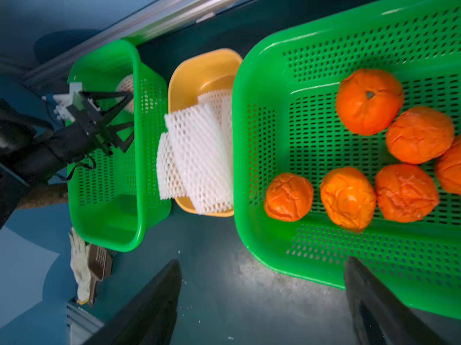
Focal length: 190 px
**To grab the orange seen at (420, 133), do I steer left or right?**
right

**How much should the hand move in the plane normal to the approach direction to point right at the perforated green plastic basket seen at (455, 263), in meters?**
right by 0.202 m / down by 0.089 m

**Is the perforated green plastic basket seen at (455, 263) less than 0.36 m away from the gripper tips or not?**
yes

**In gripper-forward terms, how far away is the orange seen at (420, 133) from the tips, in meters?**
0.125 m

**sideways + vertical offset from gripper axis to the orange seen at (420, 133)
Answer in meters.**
right by 0.161 m / up by 0.025 m

